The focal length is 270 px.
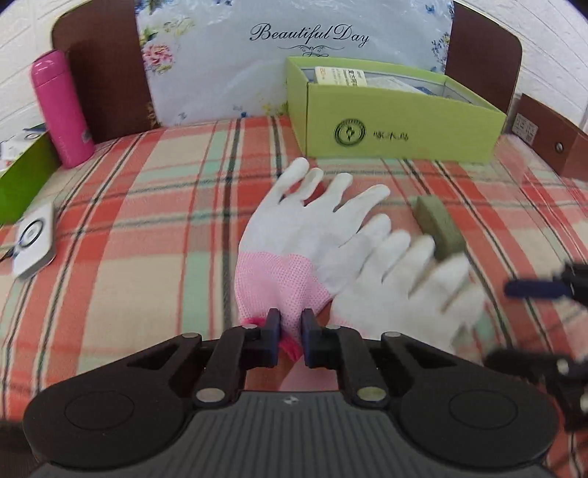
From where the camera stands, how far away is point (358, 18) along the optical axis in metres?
0.283

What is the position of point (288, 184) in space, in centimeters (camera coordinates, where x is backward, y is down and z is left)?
(-23.9, -5.8, 0.2)

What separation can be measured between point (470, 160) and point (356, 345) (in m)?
0.364

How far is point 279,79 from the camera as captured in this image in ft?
1.160

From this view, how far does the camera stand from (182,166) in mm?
284

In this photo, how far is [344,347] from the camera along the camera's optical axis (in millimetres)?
84

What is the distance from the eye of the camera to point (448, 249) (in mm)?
192

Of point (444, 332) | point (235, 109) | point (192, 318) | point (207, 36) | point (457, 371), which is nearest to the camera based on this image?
point (457, 371)

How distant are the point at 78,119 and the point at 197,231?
318 mm

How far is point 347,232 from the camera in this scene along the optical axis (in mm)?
193

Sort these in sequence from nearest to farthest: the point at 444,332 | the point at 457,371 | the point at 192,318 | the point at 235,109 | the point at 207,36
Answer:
1. the point at 457,371
2. the point at 444,332
3. the point at 192,318
4. the point at 207,36
5. the point at 235,109

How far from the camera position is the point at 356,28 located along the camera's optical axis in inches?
11.64

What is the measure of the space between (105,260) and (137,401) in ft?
0.626

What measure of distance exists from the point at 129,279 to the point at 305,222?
0.472 feet

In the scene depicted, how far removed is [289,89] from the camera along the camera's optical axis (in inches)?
13.10

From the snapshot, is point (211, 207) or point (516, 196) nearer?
point (211, 207)

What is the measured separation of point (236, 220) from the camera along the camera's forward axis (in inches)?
9.05

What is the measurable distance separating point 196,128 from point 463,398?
409 millimetres

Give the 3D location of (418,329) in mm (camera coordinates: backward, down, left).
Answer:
(-152, 50, -80)

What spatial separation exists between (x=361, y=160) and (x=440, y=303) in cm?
19.1

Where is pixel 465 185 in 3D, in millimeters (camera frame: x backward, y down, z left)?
(-283, -80, -218)

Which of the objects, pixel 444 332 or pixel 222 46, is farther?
pixel 222 46

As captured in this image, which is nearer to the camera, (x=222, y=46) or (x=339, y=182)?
(x=339, y=182)
